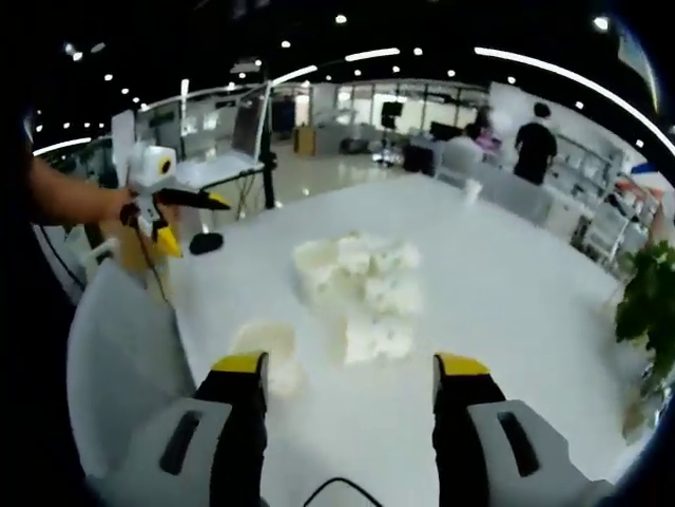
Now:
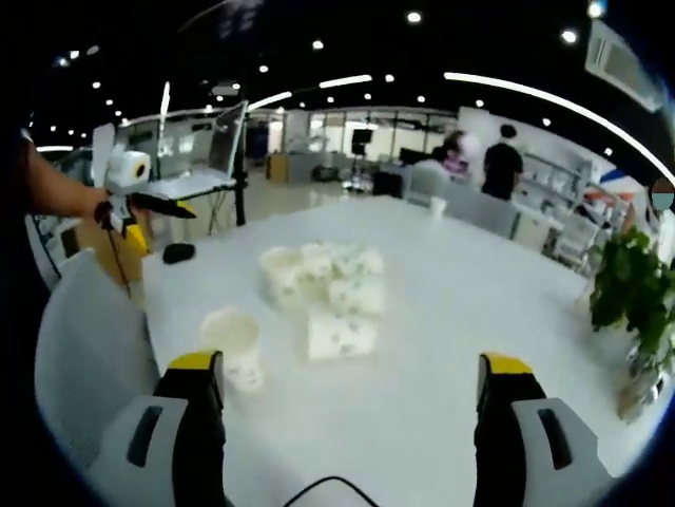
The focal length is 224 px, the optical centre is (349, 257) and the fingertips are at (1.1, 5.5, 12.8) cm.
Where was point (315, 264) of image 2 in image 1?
[352, 260]
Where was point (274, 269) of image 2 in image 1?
[310, 267]
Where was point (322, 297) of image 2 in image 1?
[357, 293]
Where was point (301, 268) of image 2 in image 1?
[337, 265]
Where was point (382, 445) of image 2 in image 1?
[410, 450]
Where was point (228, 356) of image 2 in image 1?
[272, 358]
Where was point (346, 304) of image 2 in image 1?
[382, 305]
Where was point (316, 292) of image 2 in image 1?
[351, 287]
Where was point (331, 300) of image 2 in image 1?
[367, 298]
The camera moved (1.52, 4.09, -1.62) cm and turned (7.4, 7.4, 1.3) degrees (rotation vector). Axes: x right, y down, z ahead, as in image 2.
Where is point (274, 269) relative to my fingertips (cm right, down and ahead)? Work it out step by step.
Same point in image 1: (310, 267)
Lens distortion: small
With the camera's turn undone = (310, 267) rotated by (-7.4, -7.4, -1.3) degrees = (279, 298)
Parallax in y = 298 − 269 = 29 px
Pixels from centre = 298 − 257 = 41 px
Depth = (focal length × move down − pixels from centre × move ahead) ÷ parallax = (224 × 4.09 − 41 × (-1.62)) ÷ 29 = (916.16 − (-66.42)) ÷ 29 = 982.58 ÷ 29 = 33.9 cm
Right of the camera ≈ -11.7 cm
Down from the camera ≈ 2.0 cm
From the fingertips = (right, down, depth) − fingertips = (-11.7, 2.0, 33.9) − (1.1, 5.5, 12.8) = (-12.8, -3.5, 21.1) cm
Between the fingers? no
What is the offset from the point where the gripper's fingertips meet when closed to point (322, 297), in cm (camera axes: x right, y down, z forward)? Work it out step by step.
Same point in image 1: (357, 293)
Lens distortion: small
With the camera's turn undone = (357, 293) rotated by (-7.4, -7.4, -1.3) degrees = (329, 324)
Parallax in y = 324 − 297 = 27 px
Pixels from centre = 324 − 257 = 67 px
Depth = (focal length × move down − pixels from centre × move ahead) ÷ parallax = (224 × 4.09 − 67 × (-1.62)) ÷ 27 = (916.16 − (-108.54)) ÷ 27 = 1024.7 ÷ 27 = 38.0 cm
Right of the camera ≈ -4.6 cm
Down from the camera ≈ 6.9 cm
From the fingertips = (right, down, depth) − fingertips = (-4.6, 6.9, 38.0) − (1.1, 5.5, 12.8) = (-5.7, 1.4, 25.2) cm
Between the fingers? no
